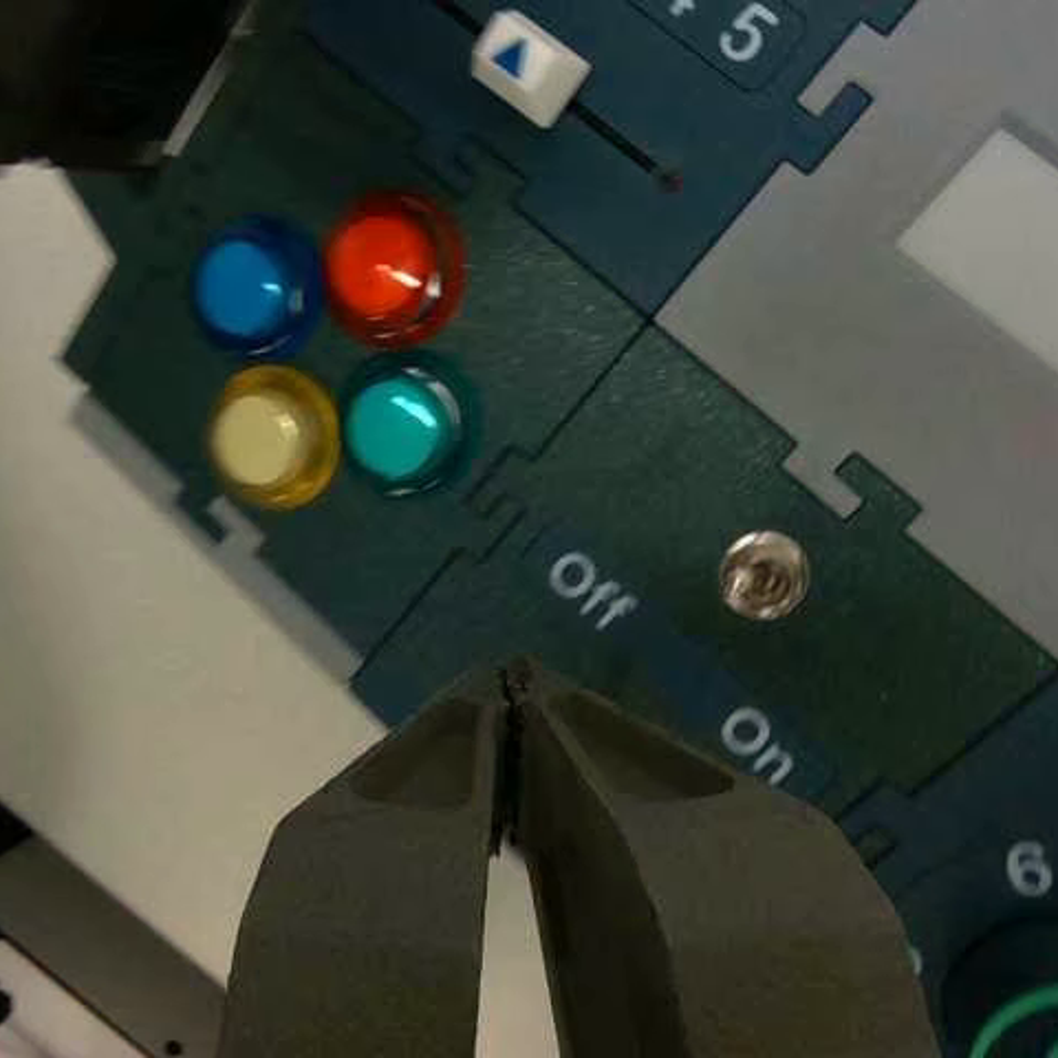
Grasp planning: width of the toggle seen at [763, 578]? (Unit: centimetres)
1.7
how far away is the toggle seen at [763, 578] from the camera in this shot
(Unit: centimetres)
18.8
